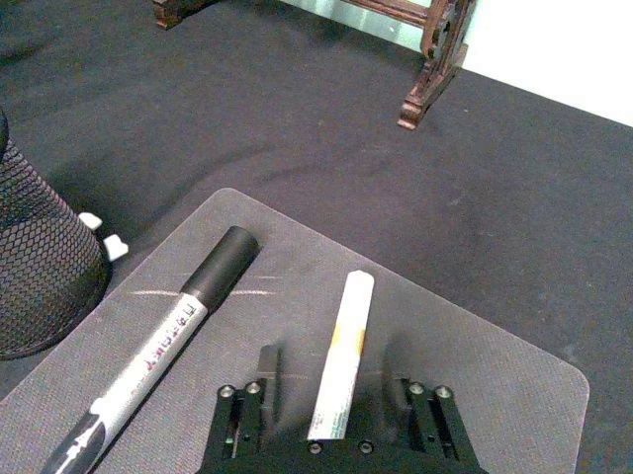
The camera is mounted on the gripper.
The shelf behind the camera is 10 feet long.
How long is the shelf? The shelf is 10 feet long.
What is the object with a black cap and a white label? A marker
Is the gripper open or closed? It is open
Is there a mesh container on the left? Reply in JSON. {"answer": "yes"}
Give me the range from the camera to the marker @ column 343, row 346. 17.8 centimeters.
